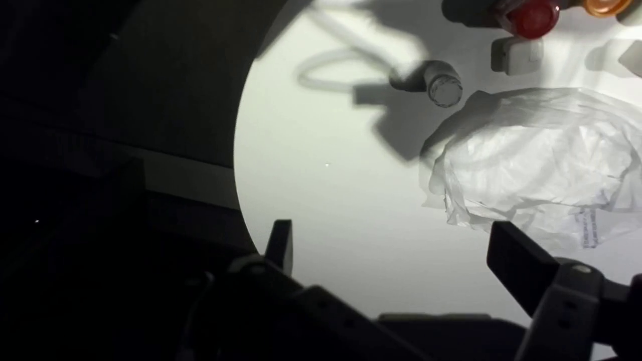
Input: Let me know whether the point at 1,65 is farther from the camera than 30 in.
Output: Yes
Input: Let me know whether the point at 418,334 is farther from the camera than 3 in.
Output: Yes
Input: Let me know whether the point at 582,50 is farther from the camera than 10 in.
Output: Yes
Input: Let me know whether the point at 263,50 is farther from the camera than 50 in.
Output: No
Input: Let me know whether the point at 594,131 is farther from the camera than 9 in.
Output: Yes
Input: Let me know whether the point at 391,304 is farther from the camera than 19 in.
Output: Yes
Input: What's the camera's distance to the point at 223,203 in inches? Roughly is fine.
Output: 71
